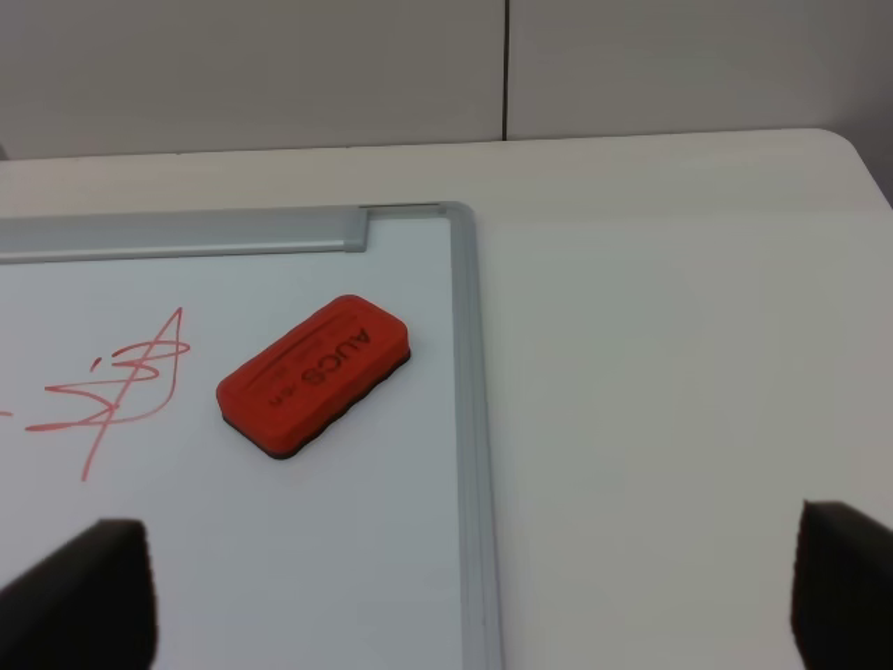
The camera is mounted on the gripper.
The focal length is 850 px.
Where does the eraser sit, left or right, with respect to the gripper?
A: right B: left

B

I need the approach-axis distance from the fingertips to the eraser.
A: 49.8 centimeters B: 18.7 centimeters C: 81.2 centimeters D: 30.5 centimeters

D

